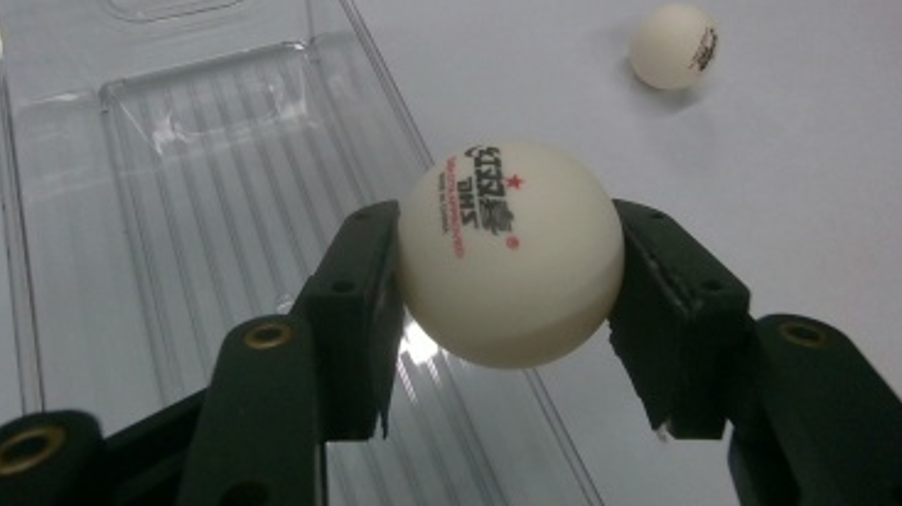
[request] Determine the physical width of the ping-pong ball located at column 674, row 38. (Unit: cm) Digits only.
[reply] 3.5
[request] Could you estimate how far the ping-pong ball located at column 674, row 38 is from the camera? (Unit: cm) Digits only.
[reply] 23.8
